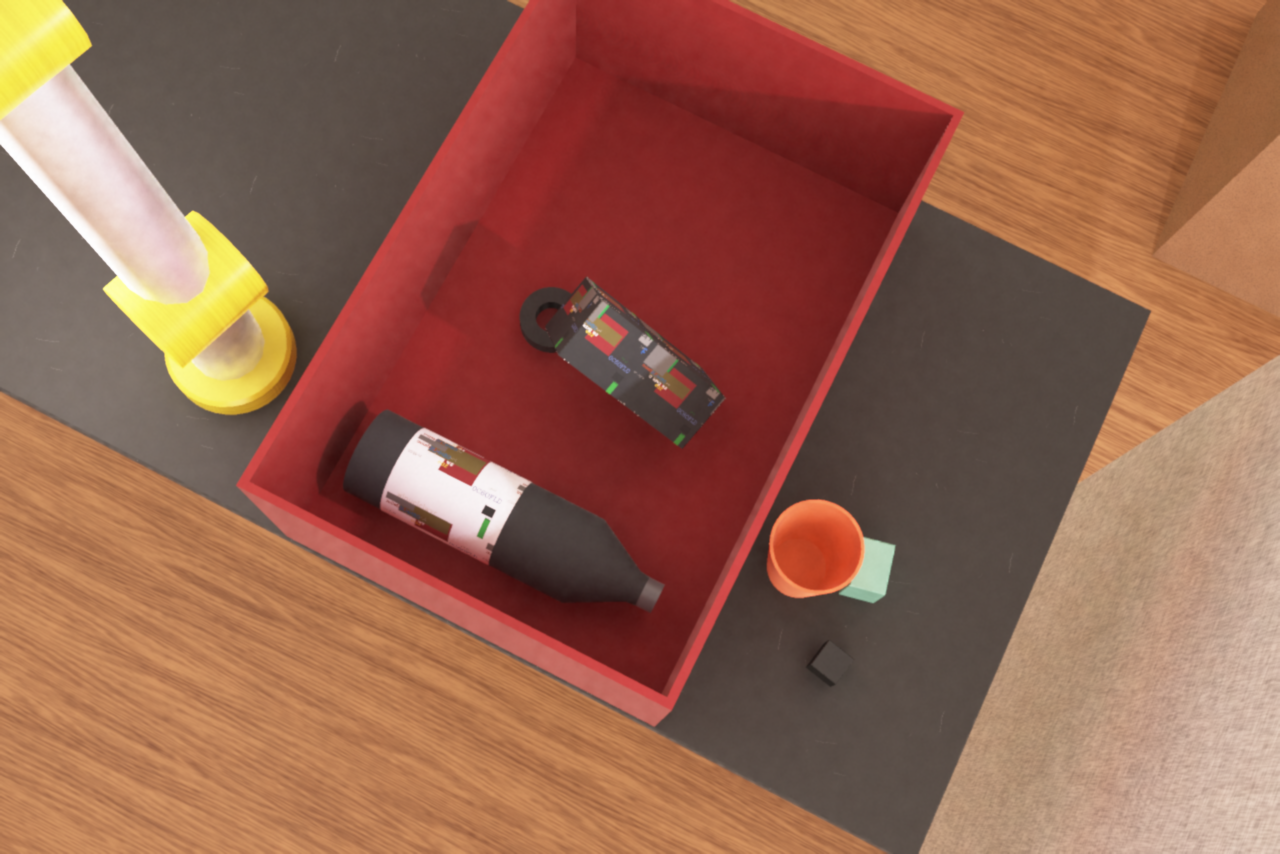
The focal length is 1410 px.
Hey, which is nearer the camera, the point at (166,245) or the block near (830,663)? The point at (166,245).
How much distance separates the camera from the box near (633,363), in m? About 1.29 m.
Roughly how far is the cup near (814,549) from the point at (398,514) in the actual scene, in m? About 0.41 m.
What's the distance to the cup near (814,549) from the camera position, in m? About 1.39 m.
How do the point at (398,514) and the point at (64,162) compare, which is closer to the camera? The point at (64,162).
